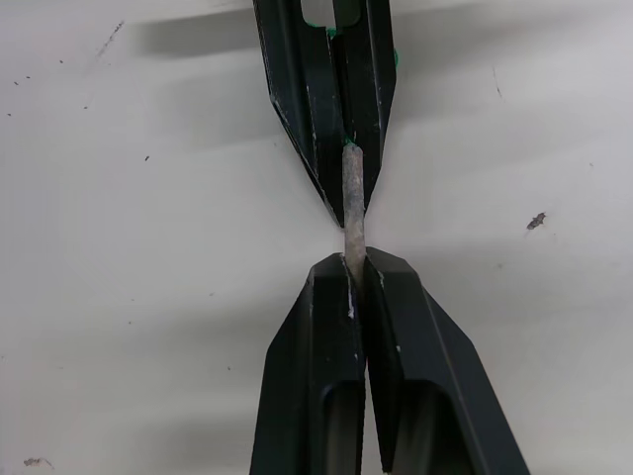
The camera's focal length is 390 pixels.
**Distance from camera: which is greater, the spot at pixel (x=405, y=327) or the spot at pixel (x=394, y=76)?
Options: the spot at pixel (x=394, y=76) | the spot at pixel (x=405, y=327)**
the spot at pixel (x=394, y=76)

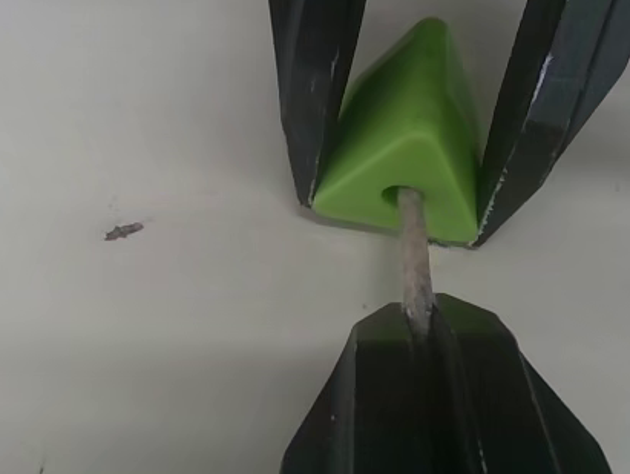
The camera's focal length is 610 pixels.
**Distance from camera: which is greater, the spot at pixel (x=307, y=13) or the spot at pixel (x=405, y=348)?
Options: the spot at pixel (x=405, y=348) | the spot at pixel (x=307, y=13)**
the spot at pixel (x=307, y=13)

